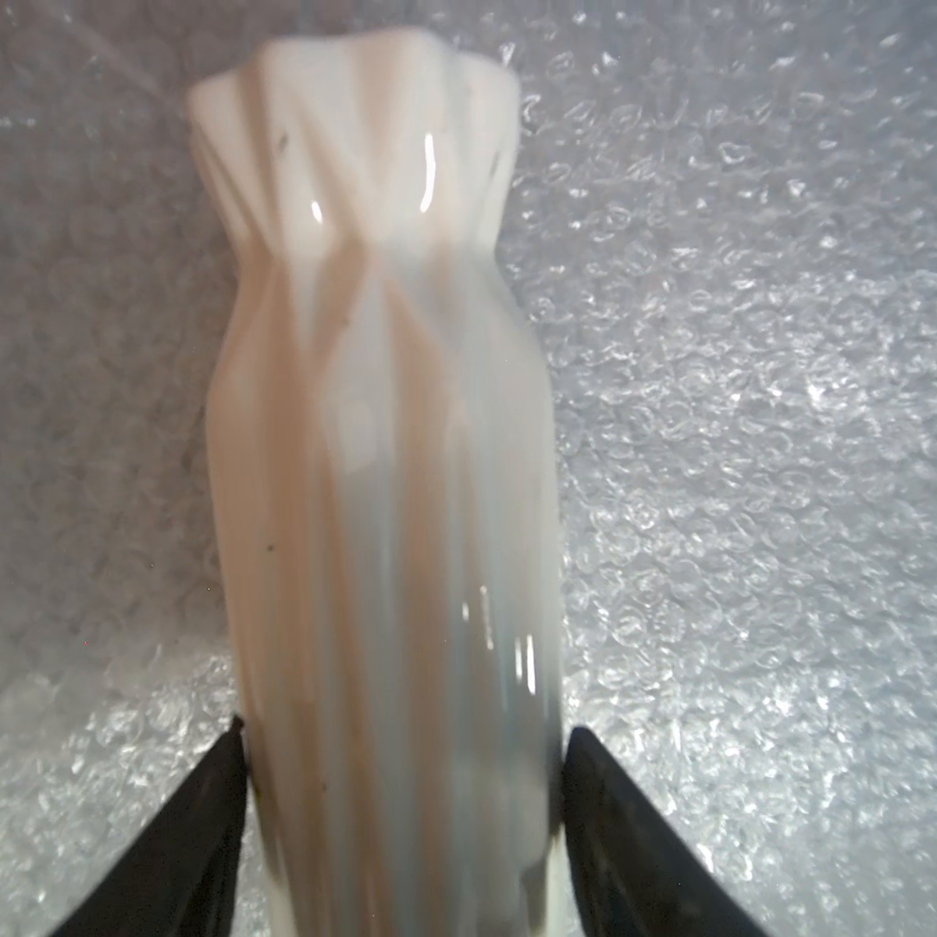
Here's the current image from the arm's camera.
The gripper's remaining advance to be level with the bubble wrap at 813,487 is 60 mm.
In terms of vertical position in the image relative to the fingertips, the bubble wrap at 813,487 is further up.
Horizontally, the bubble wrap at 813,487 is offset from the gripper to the right.
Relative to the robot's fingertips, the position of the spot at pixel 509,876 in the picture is lower.
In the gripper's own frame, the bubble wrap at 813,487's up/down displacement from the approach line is 19 mm up.
